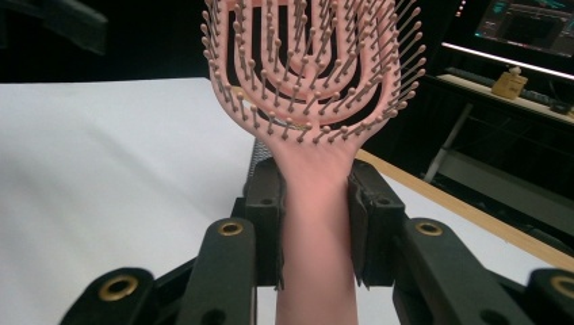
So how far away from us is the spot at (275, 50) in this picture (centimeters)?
8.3cm
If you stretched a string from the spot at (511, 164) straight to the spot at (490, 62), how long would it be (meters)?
0.507m
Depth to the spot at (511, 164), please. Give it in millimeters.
1437mm
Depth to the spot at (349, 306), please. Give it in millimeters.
85mm
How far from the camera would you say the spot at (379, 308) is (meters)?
0.231m
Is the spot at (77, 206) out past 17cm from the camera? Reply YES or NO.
YES
